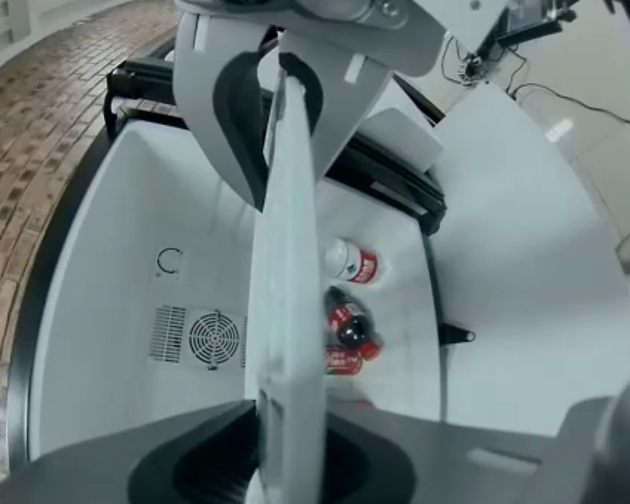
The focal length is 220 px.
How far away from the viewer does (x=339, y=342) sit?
365 millimetres

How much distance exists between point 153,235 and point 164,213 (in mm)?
48

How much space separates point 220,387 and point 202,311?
0.124 meters

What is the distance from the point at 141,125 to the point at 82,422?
0.998ft

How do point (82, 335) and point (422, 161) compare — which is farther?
point (422, 161)

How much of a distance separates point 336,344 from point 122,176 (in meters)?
0.380

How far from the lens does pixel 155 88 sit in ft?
0.511

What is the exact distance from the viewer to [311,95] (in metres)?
0.095

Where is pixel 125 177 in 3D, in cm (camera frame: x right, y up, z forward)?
(-18.2, 8.2, 17.0)

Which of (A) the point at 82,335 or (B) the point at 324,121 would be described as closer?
(B) the point at 324,121

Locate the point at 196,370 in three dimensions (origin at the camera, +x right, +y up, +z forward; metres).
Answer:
(-0.170, -0.177, 0.272)

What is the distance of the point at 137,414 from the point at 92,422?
9.9cm

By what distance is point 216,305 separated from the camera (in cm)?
33.1

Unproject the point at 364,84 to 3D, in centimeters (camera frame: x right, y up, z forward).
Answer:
(2.4, 7.1, 8.8)

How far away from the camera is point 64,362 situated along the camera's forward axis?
3.63 inches

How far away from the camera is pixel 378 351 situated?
321 millimetres

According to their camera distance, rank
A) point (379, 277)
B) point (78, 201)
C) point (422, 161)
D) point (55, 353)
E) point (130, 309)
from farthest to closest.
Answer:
1. point (379, 277)
2. point (422, 161)
3. point (130, 309)
4. point (78, 201)
5. point (55, 353)

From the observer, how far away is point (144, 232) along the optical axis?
26.3cm

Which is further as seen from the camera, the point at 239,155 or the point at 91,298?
the point at 91,298

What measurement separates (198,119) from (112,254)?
0.608 feet

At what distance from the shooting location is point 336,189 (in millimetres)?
299

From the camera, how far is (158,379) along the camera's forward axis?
0.772ft

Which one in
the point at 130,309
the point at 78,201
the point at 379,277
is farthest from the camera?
the point at 379,277
